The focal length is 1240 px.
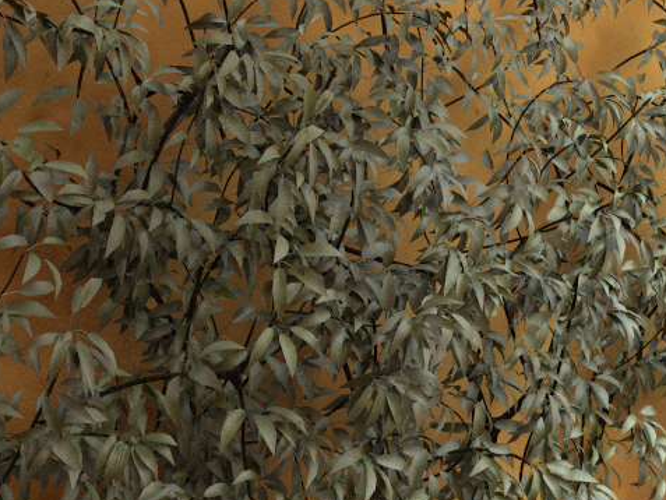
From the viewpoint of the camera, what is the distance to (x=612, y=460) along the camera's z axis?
3.27 m

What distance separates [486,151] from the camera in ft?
9.28

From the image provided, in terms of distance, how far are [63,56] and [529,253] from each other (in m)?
1.01

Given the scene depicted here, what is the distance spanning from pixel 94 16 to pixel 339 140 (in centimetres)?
56

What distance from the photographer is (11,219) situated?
236cm

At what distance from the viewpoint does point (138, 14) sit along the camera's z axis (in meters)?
2.49

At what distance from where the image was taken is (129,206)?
2.14 m

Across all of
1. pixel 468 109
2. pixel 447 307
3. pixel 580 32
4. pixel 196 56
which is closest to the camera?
pixel 196 56

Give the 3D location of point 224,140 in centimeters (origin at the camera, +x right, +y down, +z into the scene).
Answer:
(-21, -21, 235)

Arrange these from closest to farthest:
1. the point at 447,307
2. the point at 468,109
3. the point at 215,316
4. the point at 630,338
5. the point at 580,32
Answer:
the point at 447,307 < the point at 215,316 < the point at 630,338 < the point at 468,109 < the point at 580,32

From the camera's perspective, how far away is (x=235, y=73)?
224 centimetres

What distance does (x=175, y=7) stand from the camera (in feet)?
8.32

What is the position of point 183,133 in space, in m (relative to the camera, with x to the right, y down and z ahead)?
(-0.26, -0.21, 2.21)

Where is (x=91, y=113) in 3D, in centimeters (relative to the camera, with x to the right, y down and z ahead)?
(-47, -27, 244)

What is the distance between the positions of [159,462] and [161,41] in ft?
2.79

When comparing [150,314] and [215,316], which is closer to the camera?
[150,314]

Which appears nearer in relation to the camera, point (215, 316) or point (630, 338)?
point (215, 316)

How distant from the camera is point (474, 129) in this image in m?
2.88

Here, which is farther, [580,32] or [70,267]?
[580,32]

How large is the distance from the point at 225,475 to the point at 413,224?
0.77 meters

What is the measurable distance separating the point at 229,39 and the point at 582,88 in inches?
29.0

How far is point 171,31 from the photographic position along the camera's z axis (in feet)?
8.31

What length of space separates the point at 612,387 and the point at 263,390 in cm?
110
